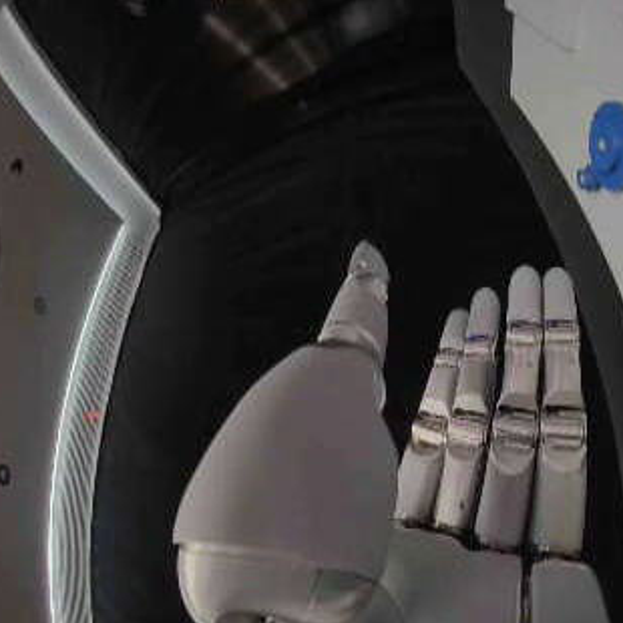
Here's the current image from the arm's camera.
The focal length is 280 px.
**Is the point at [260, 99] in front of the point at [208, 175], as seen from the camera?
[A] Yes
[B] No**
[A]

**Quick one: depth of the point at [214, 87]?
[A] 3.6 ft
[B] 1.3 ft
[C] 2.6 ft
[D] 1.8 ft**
[A]

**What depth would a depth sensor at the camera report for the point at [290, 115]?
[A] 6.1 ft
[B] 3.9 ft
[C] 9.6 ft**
[B]

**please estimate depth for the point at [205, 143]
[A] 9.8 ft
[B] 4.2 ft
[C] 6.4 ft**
[B]

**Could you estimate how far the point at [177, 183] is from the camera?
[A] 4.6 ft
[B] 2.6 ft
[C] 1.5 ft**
[A]

